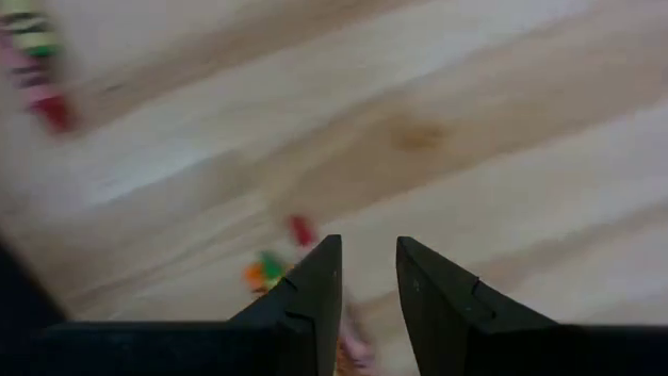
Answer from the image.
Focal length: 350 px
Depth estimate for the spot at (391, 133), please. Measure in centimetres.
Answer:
13.4 cm
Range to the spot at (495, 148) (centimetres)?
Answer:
13.6 cm
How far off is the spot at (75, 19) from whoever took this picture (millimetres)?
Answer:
121 mm
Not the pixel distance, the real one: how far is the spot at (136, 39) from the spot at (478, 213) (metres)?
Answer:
0.148 m
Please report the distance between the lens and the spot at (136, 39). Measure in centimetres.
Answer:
12.3 cm
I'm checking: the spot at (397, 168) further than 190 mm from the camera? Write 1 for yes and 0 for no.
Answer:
0
